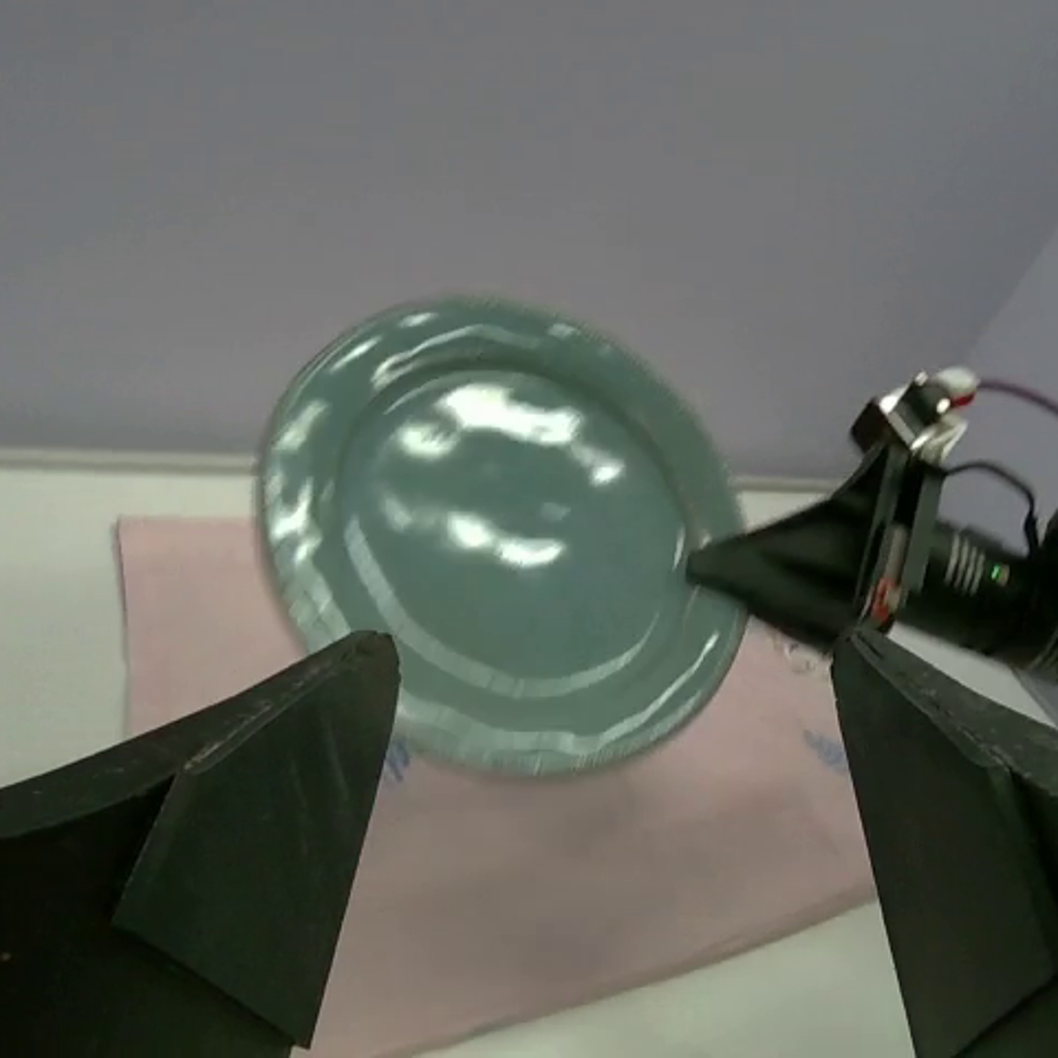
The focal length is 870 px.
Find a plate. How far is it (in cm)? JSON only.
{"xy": [492, 494], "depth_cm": 36.9}
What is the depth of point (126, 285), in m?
0.606
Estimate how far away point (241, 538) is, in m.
0.650
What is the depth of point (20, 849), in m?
0.060
